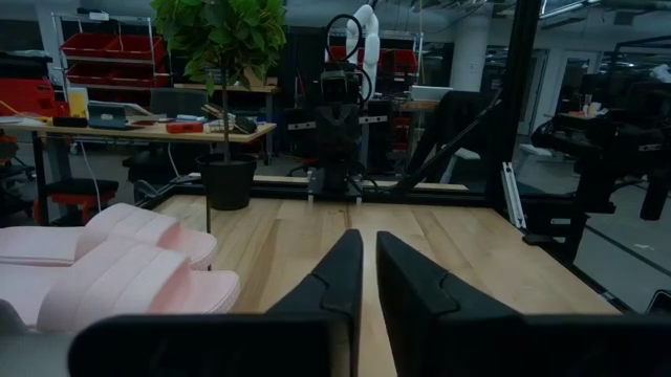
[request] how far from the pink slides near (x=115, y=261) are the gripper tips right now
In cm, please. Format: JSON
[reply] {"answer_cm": 27.1}
